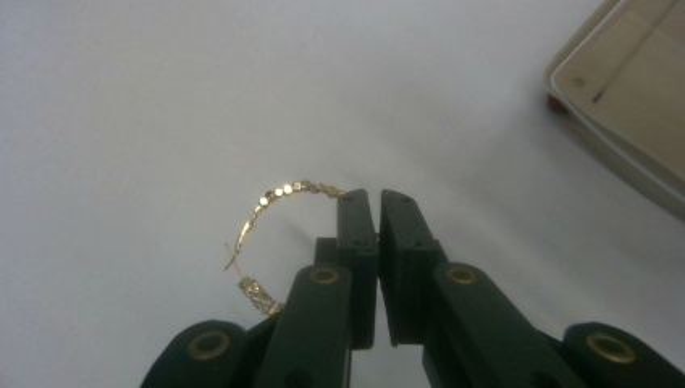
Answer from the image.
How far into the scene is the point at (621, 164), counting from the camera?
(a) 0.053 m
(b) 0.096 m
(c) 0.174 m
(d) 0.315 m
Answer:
(c)
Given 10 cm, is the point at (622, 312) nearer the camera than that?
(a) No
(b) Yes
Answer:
(a)
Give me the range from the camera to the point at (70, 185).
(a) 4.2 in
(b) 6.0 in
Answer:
(b)
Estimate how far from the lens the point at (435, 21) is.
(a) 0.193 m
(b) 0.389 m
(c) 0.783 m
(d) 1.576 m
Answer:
(a)
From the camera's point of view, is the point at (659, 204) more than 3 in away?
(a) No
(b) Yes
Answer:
(b)
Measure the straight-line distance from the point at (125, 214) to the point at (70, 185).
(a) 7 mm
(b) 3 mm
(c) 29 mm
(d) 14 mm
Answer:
(c)
